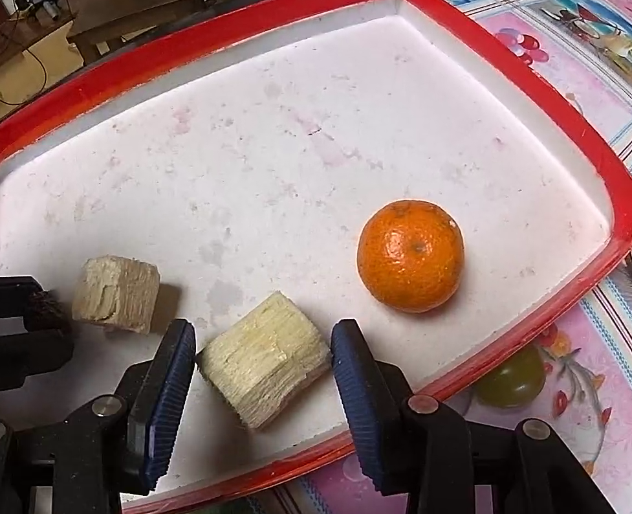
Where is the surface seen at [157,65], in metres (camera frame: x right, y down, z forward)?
(-0.085, -0.105, 0.188)

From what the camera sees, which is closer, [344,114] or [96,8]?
[344,114]

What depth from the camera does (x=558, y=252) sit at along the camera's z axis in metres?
0.150

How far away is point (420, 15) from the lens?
0.687 feet

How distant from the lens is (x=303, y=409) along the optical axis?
0.420ft

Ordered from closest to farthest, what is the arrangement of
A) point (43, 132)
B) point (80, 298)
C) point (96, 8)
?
1. point (80, 298)
2. point (43, 132)
3. point (96, 8)

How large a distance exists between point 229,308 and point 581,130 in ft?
0.570

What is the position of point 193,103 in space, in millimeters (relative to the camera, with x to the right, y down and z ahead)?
(-64, -82, 194)

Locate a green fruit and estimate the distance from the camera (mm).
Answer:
[508, 375], 116 mm

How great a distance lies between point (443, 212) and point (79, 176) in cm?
17.3

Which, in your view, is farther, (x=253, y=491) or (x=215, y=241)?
(x=215, y=241)

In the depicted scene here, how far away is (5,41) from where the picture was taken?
107.5 centimetres

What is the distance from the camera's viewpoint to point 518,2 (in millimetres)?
244

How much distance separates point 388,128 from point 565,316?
11.6 cm

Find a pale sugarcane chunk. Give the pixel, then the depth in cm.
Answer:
(116, 293), 11.6 cm

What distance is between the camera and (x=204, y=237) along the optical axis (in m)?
0.157

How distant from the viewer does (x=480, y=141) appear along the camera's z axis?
0.175m

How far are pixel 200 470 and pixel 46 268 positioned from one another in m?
0.114

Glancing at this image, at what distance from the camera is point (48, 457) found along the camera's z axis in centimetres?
6.1
